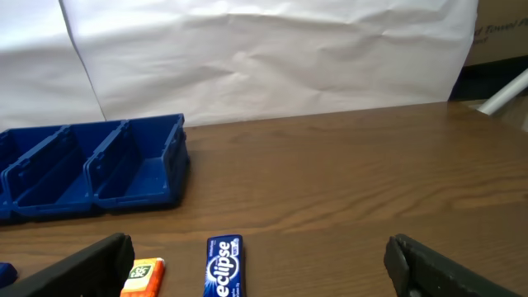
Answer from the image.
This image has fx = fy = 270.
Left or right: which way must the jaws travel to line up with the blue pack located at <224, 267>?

Left

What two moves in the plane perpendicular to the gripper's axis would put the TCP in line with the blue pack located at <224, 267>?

3.9 cm left, 15.0 cm down

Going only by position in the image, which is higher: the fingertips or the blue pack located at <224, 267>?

The fingertips

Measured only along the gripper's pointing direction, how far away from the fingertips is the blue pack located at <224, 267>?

10.3 cm

